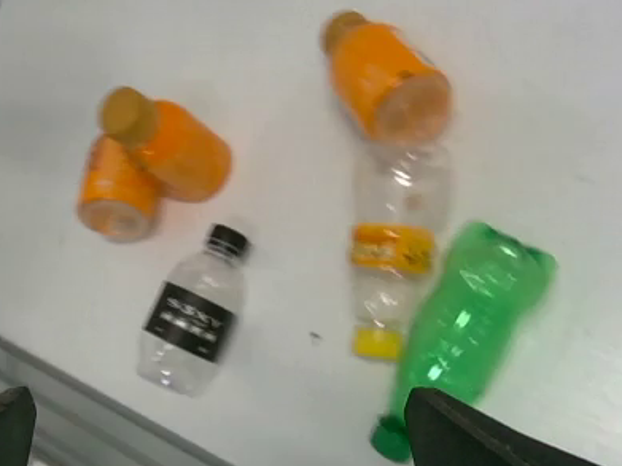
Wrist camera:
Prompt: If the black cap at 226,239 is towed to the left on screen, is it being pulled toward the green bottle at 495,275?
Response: no

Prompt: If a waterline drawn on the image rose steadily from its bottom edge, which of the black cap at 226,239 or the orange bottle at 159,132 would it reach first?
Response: the black cap

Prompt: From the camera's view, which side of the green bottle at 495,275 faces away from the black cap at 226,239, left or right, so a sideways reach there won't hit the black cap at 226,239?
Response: right

